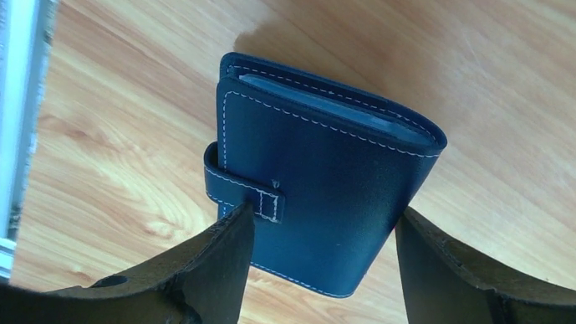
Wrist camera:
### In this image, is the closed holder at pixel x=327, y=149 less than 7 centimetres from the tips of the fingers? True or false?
True.

